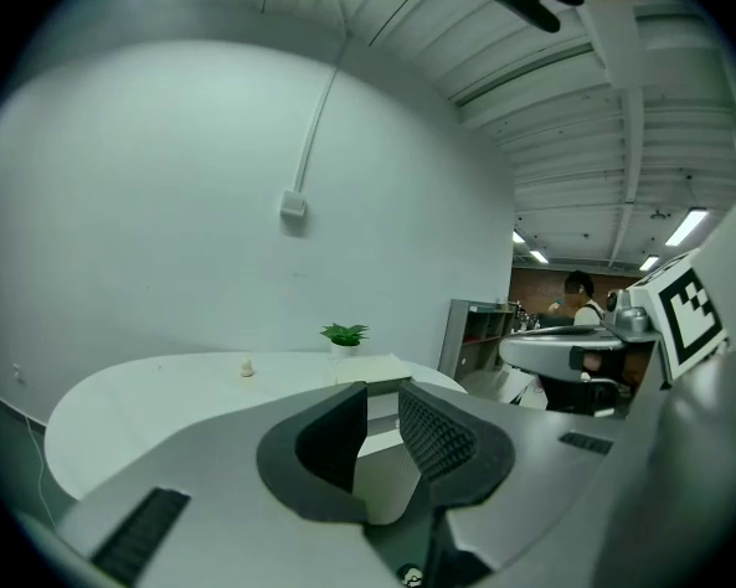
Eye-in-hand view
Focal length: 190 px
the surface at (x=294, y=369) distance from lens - 24.3 in
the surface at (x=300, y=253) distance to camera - 28.9 in
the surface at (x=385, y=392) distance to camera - 21.3 in
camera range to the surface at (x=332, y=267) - 31.6 in
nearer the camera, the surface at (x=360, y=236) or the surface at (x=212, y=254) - The surface at (x=212, y=254)
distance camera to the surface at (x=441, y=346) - 47.1 in
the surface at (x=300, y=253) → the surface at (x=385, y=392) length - 23.7 in
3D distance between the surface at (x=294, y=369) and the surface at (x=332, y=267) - 17.1 in
